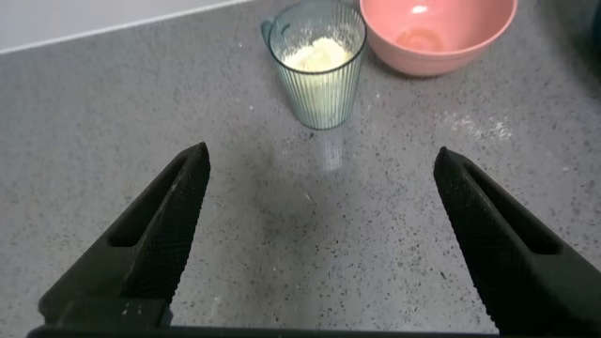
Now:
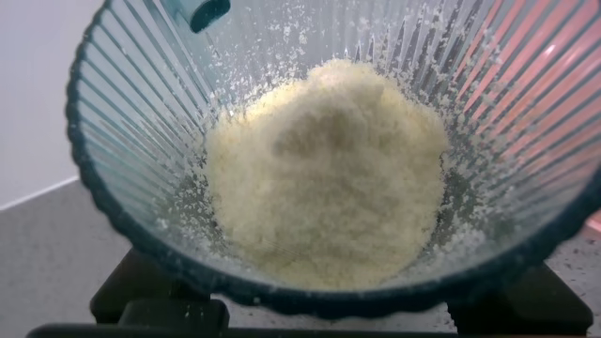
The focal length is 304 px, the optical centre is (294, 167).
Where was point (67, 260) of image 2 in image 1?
[61, 99]
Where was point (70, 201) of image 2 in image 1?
[62, 60]
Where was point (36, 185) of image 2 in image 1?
[24, 45]
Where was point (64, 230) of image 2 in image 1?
[57, 79]
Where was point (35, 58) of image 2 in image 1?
out of view
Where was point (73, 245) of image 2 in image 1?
[67, 89]
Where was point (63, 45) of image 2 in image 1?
out of view
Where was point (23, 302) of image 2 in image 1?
[19, 127]
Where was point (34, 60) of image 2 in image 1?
out of view
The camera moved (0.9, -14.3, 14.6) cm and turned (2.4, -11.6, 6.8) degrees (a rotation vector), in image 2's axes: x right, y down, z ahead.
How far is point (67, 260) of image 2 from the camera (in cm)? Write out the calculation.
Same point in image 1: (61, 99)
Lens distortion: small
Corrected for the turn = (61, 99) rotated by (-2.4, 11.6, -6.8) degrees = (143, 141)
Parallax in y = 141 − 260 = -119 px
Pixels from centre = 141 − 167 = -26 px
Depth = (focal length × move down − pixels from centre × move ahead) / parallax = (304 × (-14.3) − (-26) × 14.6) / (-119) = (-4347.2 − (-379.6)) / (-119) = -3967.6 / (-119) = 33.3 cm
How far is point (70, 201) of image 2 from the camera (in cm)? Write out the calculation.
Same point in image 1: (62, 60)
Lens distortion: small
Corrected for the turn = (62, 60) rotated by (-2.4, 11.6, -6.8) degrees = (141, 107)
Parallax in y = 107 − 201 = -94 px
Pixels from centre = 107 − 167 = -60 px
Depth = (focal length × move down − pixels from centre × move ahead) / parallax = (304 × (-14.3) − (-60) × 14.6) / (-94) = (-4347.2 − (-876)) / (-94) = -3471.2 / (-94) = 36.9 cm
